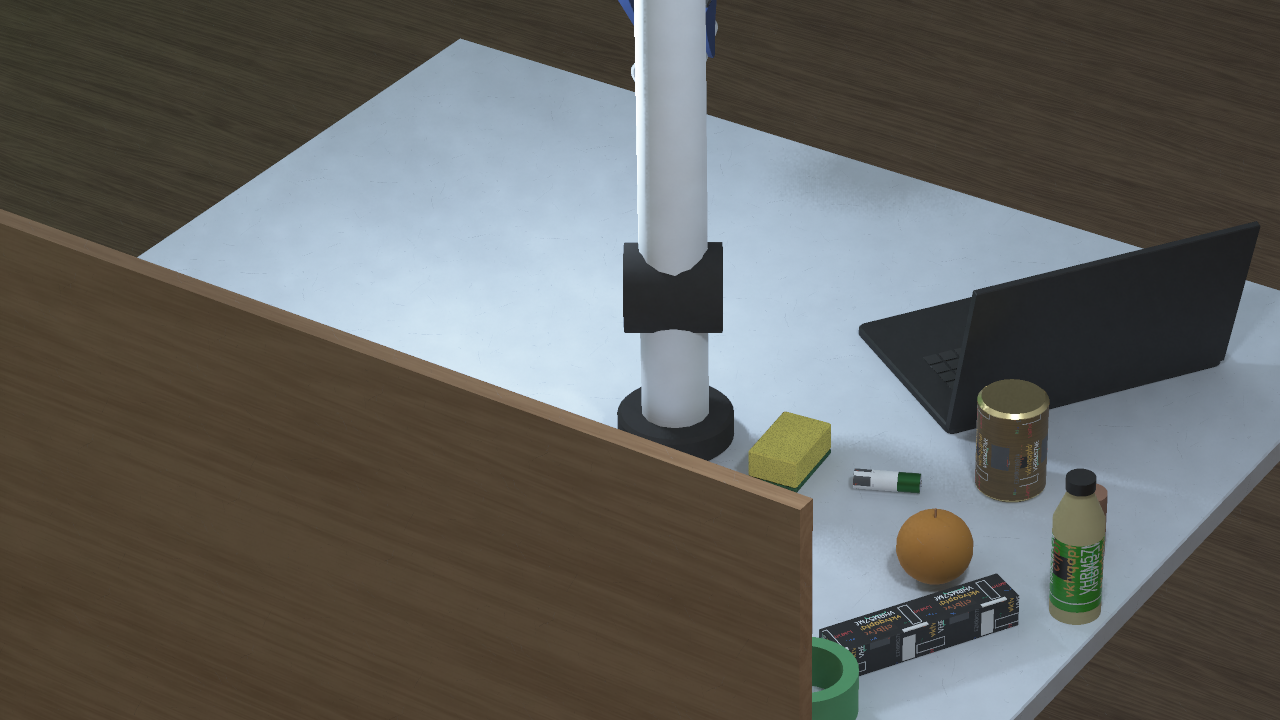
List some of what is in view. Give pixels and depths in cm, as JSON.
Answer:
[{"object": "bottle", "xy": [1077, 552], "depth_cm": 398.3}, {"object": "laptop", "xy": [1074, 327], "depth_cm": 427.2}]

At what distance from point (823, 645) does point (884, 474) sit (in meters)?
0.344

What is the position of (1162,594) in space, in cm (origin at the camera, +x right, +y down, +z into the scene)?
(71.5, 32.1, 555.2)

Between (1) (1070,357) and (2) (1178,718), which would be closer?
(1) (1070,357)

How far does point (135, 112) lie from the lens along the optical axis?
6759 mm

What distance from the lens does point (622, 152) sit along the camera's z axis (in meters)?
4.850

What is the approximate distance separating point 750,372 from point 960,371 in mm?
283

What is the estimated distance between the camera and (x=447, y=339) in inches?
177.28

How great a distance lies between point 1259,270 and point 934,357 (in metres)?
1.948

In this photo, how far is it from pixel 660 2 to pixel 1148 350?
696 mm

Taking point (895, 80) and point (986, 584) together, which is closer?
point (986, 584)

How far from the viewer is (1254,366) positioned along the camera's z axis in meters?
4.425

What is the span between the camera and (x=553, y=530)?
354.3cm

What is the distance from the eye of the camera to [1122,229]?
6.378 meters

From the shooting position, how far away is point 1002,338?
423.6 centimetres

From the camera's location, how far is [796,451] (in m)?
4.232

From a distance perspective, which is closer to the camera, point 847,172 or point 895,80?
point 847,172

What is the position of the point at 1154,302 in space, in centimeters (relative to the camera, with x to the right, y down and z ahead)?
(54.5, -6.1, 429.6)
